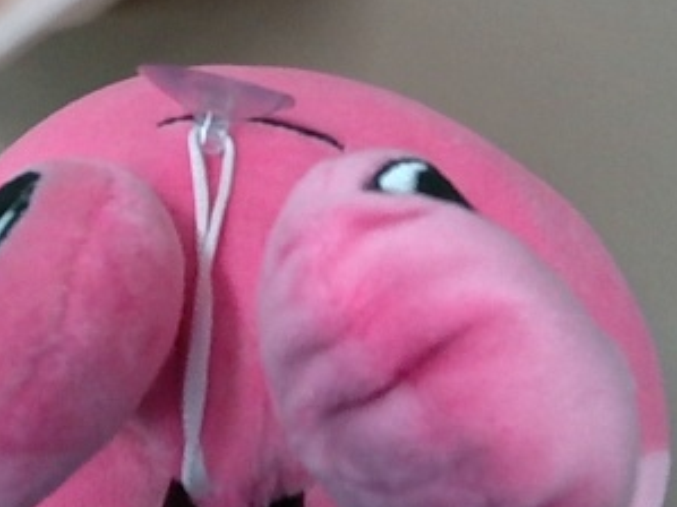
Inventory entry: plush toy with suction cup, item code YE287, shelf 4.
Distance between the spot at <569, 265> and the toy at <438, 354> please
Roughly is fine.
Roughly 0.10 m.

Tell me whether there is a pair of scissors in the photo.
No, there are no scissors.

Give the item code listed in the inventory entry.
The item code is YE287.

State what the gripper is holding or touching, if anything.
No gripper fingers are clearly visible, so I can't see it holding or touching anything.

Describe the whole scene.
A pink plush toy fills most of the view, with two rounded limbs or flaps in front and black-and-white eye-like patches visible at the left and right. A clear suction cup with a pale cord loop lies against it. The background is a plain grey-brown surface.

depth from camera for the spot at <569, 265>
Roughly is fine.
It's about 0.21 m away.

